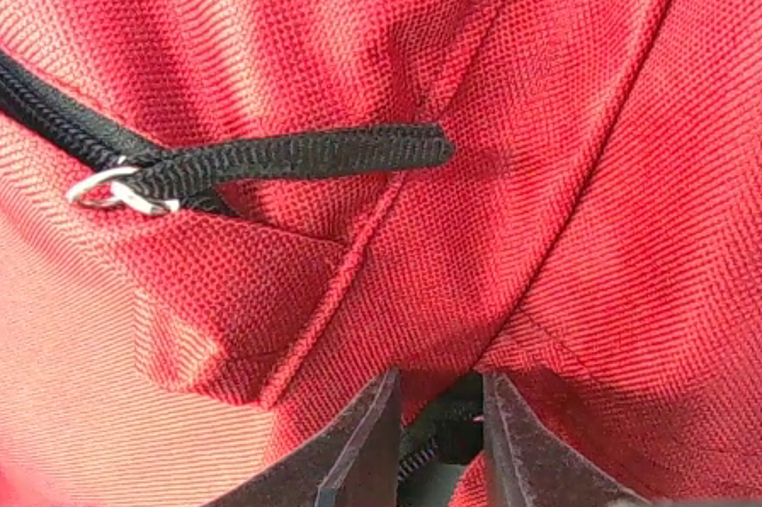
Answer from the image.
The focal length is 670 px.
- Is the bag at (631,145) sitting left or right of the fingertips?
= right
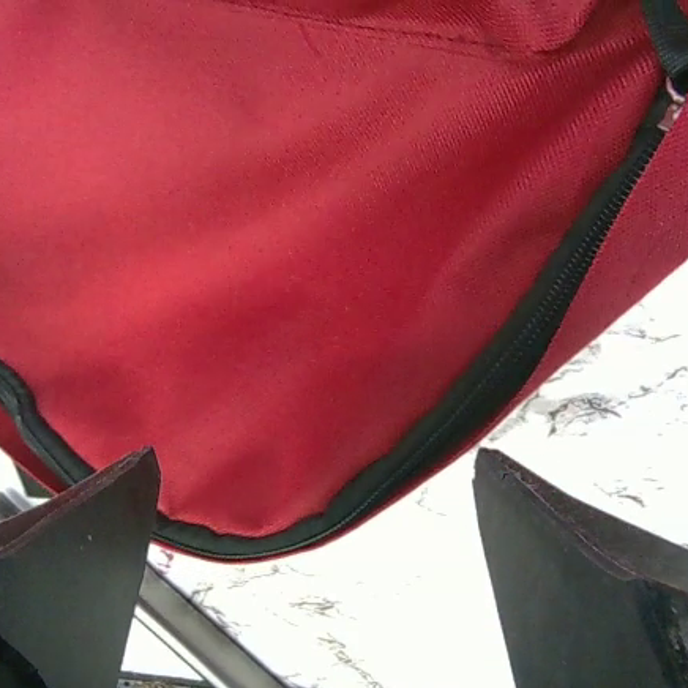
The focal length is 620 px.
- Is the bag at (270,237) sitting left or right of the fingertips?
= left
